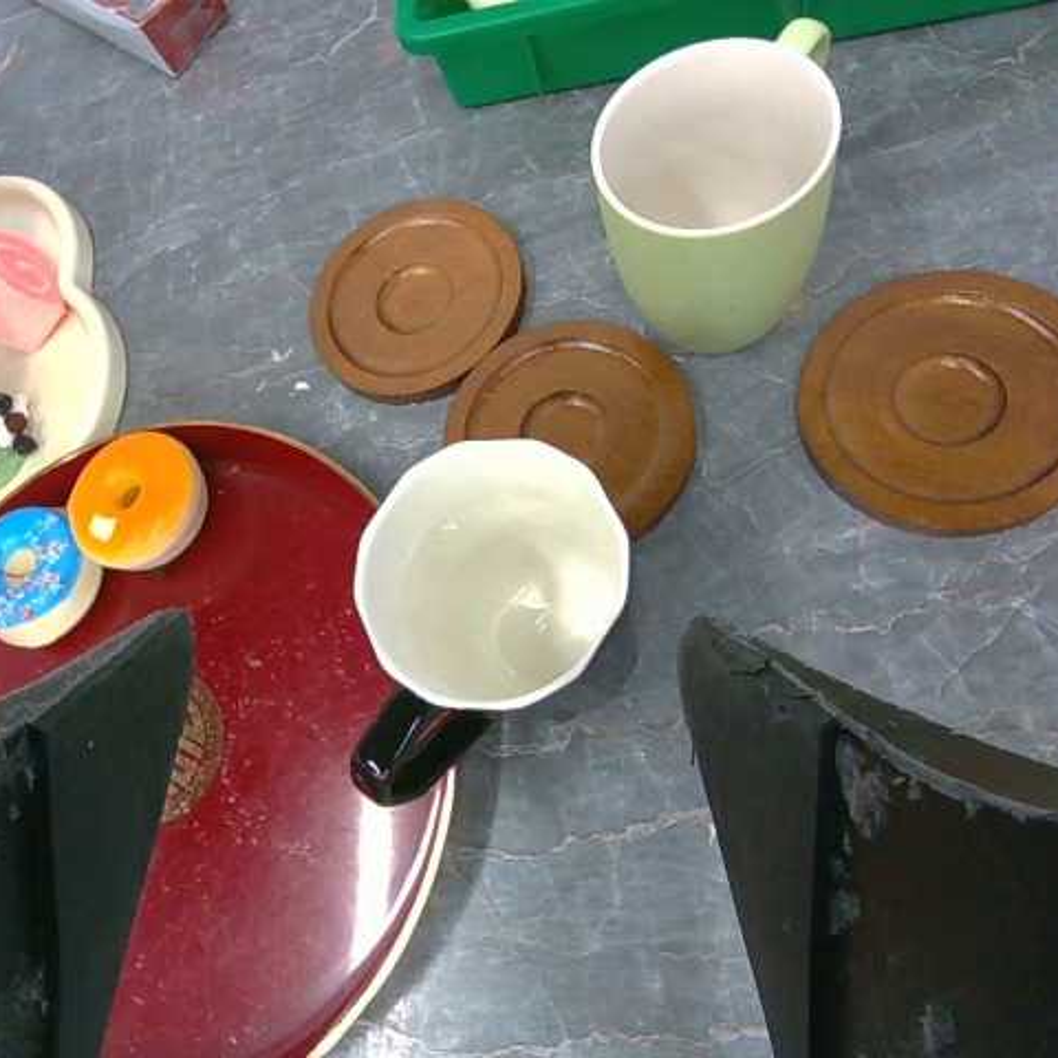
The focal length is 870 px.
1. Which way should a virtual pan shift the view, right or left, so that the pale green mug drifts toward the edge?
Left.
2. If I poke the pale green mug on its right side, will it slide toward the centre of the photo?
Yes.
